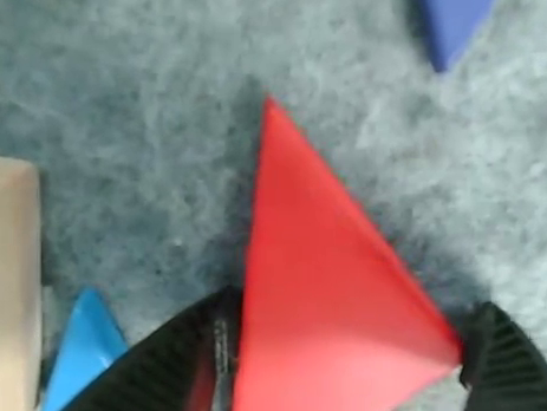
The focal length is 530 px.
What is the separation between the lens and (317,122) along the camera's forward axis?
102mm

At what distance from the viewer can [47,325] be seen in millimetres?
117

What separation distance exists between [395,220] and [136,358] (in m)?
0.06

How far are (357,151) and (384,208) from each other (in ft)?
0.04

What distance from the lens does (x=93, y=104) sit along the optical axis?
0.10m

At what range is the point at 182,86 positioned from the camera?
3.96 inches

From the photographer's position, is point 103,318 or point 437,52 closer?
point 437,52

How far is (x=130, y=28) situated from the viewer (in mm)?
97

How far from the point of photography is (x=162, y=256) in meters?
0.11

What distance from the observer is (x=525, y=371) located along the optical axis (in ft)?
0.30

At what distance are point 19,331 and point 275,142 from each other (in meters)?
0.07

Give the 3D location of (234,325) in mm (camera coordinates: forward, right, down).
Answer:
(109, -8, 25)

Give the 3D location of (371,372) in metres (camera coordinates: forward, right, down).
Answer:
(0.109, 0.020, 0.034)

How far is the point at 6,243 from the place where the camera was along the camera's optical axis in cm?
10.3

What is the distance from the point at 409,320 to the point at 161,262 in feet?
0.17

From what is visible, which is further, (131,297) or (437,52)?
(131,297)

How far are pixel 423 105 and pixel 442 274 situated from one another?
0.04m

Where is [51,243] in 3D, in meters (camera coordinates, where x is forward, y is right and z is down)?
(0.112, -0.046, 0.008)

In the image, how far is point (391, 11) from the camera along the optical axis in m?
0.10

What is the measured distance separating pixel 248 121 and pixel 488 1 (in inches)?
1.81
